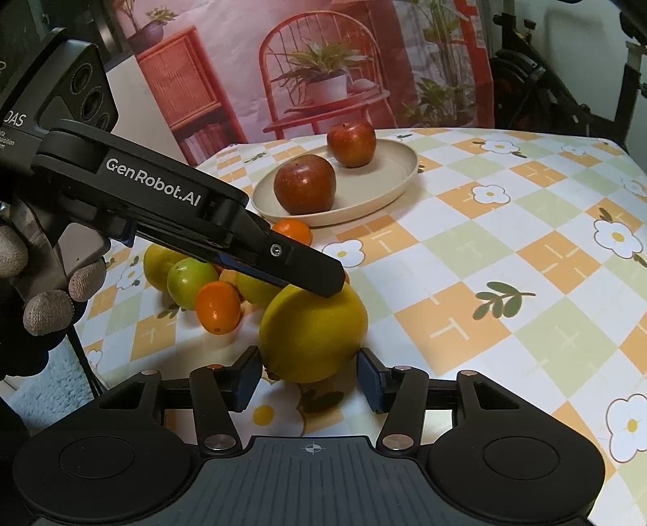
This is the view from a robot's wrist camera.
Relative to the camera, the green fruit at (189, 274) sits at a depth of 23.5cm.
Measured point to point, the beige plate at (367, 189) and the green fruit at (189, 274) are 20.4cm apart.
Measured from the camera, the beige plate at (367, 189) is 31.6cm away.
The true width of the yellow lemon at (308, 335) is 5.0cm.
Along the camera's viewing axis, the red apple at (351, 141) is 32.6cm out.
